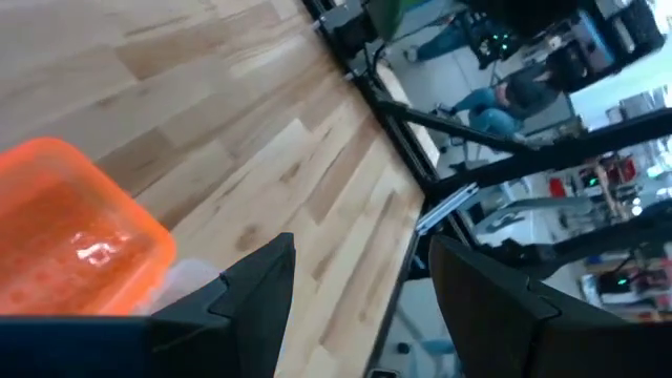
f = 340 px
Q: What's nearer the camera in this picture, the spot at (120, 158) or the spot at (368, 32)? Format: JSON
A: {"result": "spot at (120, 158)"}
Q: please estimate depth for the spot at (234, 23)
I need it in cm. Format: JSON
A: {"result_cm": 47.5}
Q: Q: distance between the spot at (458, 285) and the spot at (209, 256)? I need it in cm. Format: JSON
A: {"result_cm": 31.5}
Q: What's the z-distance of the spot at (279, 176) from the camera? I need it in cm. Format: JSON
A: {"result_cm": 45.8}
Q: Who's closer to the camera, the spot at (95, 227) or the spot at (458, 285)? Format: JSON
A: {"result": "spot at (458, 285)"}
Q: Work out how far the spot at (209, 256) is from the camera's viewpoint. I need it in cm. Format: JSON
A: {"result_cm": 35.3}
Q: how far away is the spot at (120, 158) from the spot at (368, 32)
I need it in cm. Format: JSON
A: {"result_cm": 47.4}
